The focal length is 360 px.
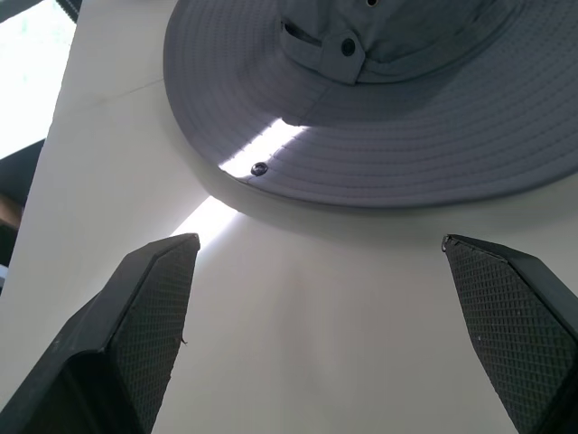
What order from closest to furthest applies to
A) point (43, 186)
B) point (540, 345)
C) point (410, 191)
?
point (540, 345)
point (410, 191)
point (43, 186)

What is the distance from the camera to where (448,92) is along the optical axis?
0.172 meters

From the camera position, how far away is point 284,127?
0.625ft

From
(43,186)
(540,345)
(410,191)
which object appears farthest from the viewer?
(43,186)

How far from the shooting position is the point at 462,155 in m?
0.156

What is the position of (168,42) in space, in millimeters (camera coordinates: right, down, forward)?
(-90, -132, 264)

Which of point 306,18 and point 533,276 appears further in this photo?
point 306,18

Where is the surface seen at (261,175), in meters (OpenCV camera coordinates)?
(-0.014, -0.022, 0.181)

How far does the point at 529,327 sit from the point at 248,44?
22.2 centimetres

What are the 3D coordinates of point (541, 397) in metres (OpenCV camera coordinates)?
(0.045, 0.032, 0.063)

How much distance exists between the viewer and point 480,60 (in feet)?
0.575

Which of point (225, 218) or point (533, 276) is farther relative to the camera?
point (225, 218)

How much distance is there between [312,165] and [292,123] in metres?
0.031

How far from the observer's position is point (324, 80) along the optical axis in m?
0.197

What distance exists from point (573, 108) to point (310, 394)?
162 mm

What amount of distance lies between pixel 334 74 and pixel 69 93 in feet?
0.826

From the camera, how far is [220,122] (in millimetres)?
206

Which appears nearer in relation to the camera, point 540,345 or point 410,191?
point 540,345

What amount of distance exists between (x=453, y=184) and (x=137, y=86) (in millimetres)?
237

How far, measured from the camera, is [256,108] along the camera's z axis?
20.3 cm

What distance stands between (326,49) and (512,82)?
0.091m

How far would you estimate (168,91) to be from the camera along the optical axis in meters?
0.237

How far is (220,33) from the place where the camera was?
0.243 m
